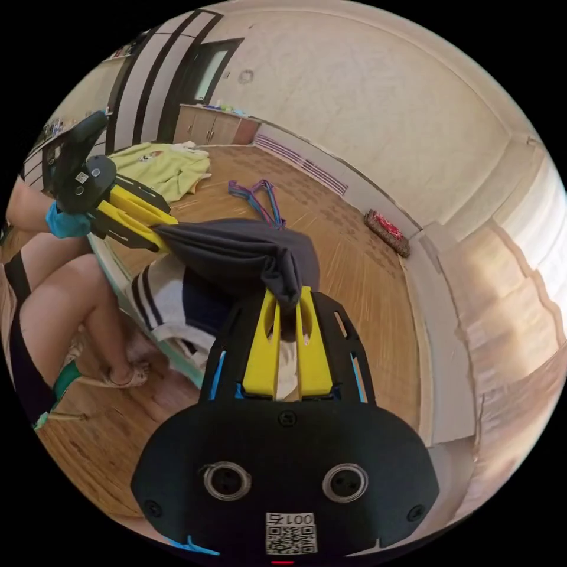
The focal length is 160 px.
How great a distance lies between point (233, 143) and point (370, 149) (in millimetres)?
1493

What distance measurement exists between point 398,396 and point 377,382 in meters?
0.143

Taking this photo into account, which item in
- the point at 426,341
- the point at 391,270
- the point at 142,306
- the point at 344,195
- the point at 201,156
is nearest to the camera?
the point at 142,306

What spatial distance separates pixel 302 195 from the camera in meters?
1.102

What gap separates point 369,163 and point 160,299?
2.050 m

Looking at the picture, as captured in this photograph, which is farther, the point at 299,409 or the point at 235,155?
the point at 235,155

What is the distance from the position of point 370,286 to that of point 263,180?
0.840 m

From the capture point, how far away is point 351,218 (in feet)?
4.335

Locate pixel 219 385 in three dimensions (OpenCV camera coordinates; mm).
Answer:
(-27, 40, 58)

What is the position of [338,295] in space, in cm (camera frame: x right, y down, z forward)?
(19.6, 2.6, 60.2)

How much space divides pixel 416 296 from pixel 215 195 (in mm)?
1439

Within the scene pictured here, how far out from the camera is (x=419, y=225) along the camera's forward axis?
145.3 cm

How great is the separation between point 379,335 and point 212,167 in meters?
1.270

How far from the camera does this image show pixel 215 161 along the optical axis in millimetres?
888

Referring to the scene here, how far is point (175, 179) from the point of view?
515 millimetres

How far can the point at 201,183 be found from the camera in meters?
0.648

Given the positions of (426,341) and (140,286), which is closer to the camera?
(140,286)

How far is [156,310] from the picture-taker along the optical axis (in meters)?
0.187

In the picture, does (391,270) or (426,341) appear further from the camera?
(391,270)

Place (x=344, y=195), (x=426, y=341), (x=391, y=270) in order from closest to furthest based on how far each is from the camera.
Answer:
(x=426, y=341), (x=391, y=270), (x=344, y=195)

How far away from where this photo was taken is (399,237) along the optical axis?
141.8 centimetres

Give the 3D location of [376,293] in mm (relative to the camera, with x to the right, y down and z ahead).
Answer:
(451, 29, 749)

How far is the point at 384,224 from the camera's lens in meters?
1.428
